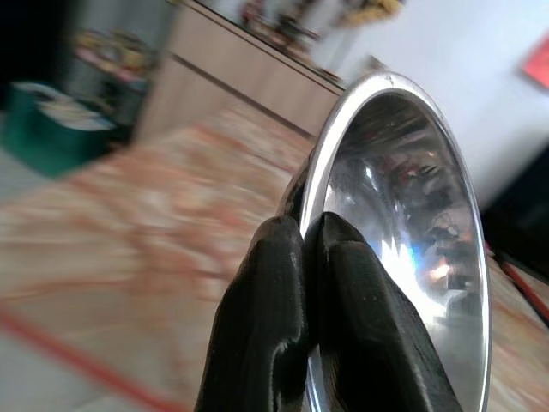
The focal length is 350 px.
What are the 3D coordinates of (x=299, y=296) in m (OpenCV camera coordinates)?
(0.004, 0.016, 0.062)

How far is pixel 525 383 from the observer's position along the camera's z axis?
0.494 meters

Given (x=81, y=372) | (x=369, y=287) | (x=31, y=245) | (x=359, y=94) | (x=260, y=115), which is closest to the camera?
(x=369, y=287)

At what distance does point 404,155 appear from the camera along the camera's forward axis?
181 millimetres

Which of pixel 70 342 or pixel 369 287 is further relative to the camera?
pixel 70 342

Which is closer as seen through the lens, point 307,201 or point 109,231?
point 307,201

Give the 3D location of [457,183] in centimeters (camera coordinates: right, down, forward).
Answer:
(10.3, -1.3, 19.6)

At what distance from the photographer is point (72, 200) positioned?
0.318 m

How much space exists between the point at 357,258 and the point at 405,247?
0.144 m

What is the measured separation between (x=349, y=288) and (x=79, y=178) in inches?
14.07

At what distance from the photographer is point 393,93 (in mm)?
135

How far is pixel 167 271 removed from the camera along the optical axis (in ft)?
1.009

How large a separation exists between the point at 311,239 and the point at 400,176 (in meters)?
0.118

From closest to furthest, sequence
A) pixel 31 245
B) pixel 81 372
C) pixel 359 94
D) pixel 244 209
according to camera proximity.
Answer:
pixel 359 94, pixel 81 372, pixel 31 245, pixel 244 209

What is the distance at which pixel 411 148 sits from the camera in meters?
0.179

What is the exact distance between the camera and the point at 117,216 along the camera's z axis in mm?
332

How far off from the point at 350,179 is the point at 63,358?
0.199m

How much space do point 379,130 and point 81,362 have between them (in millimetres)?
219

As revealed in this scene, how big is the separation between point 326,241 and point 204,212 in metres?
0.352

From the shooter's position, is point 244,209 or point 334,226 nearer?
point 334,226

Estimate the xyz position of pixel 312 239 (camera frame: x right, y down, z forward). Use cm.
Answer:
(0.9, 0.8, 8.9)

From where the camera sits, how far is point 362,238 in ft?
0.273

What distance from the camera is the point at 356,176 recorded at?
6.79 inches
